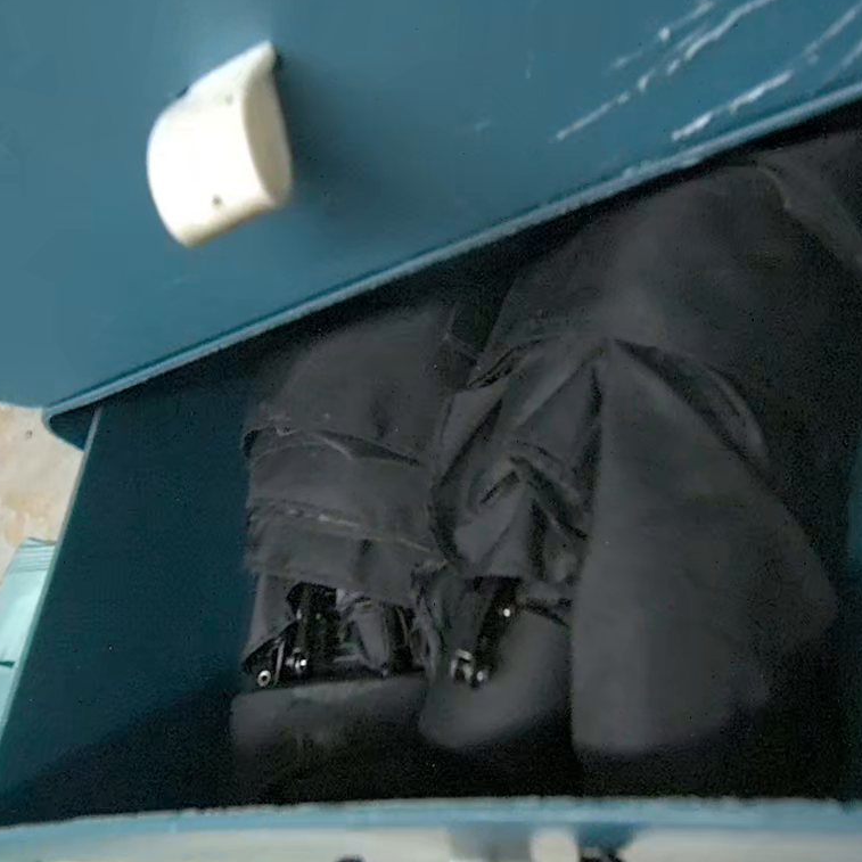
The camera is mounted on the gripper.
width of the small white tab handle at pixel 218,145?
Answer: About 0.016m across.
